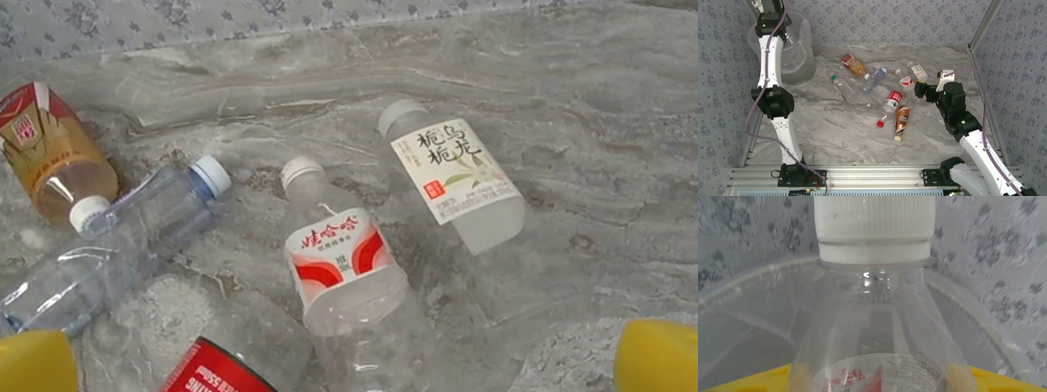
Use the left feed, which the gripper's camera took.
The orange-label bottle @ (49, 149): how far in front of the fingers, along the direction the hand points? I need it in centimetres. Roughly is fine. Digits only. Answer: 33
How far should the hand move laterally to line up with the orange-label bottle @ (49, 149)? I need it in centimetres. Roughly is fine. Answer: 23 left
